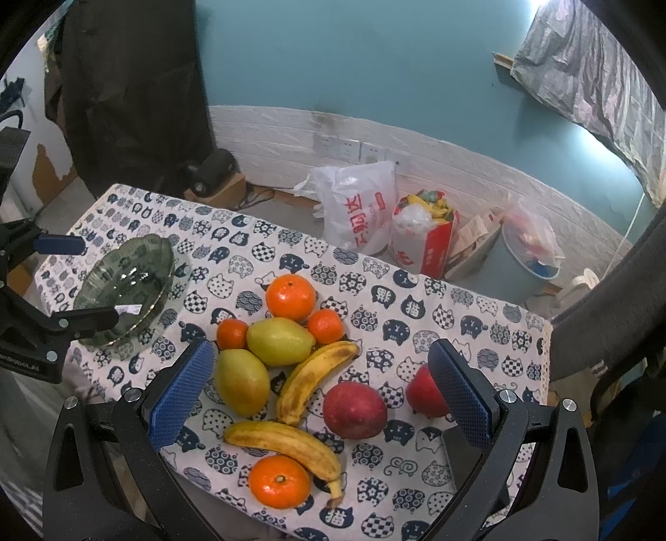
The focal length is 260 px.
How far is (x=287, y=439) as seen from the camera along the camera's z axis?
8.96 inches

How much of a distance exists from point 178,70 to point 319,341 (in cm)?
102.1

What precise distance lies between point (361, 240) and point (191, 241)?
0.540m

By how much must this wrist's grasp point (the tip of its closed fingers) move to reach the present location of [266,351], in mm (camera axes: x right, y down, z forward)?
(-65, 58, 154)

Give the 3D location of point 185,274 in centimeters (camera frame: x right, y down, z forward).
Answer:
(-23.0, 0.9, 39.1)

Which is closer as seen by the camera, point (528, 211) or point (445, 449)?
point (445, 449)

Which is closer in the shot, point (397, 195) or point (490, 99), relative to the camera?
point (490, 99)

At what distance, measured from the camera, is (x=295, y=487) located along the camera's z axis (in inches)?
7.13

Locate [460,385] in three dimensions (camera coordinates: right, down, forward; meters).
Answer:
(0.051, 0.043, 0.079)

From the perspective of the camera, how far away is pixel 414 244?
670 millimetres

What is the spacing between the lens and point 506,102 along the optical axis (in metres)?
0.452

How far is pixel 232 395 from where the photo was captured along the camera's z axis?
0.793ft

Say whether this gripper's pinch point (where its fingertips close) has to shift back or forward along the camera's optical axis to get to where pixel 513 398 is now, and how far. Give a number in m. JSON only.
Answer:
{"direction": "back", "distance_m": 0.069}

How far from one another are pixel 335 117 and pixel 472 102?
43.5 centimetres

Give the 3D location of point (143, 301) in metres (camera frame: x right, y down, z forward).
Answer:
(-0.313, 0.055, 0.370)

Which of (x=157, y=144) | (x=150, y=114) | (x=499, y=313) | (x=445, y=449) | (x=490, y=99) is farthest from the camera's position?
(x=157, y=144)

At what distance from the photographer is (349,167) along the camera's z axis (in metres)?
0.775

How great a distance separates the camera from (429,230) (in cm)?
63.0

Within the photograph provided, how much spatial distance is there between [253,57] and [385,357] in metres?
0.961

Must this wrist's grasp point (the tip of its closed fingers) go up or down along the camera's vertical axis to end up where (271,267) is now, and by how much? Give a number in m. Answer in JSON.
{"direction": "up", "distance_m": 0.040}

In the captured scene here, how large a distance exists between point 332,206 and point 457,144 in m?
0.441

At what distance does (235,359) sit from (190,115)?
3.242 feet

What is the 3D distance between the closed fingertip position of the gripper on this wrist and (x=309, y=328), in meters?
0.198

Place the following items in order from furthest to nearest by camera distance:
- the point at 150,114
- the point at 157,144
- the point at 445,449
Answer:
the point at 157,144
the point at 150,114
the point at 445,449

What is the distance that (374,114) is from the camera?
2.210 ft

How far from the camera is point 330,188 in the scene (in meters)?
0.762

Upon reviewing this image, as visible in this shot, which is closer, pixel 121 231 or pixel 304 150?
pixel 121 231
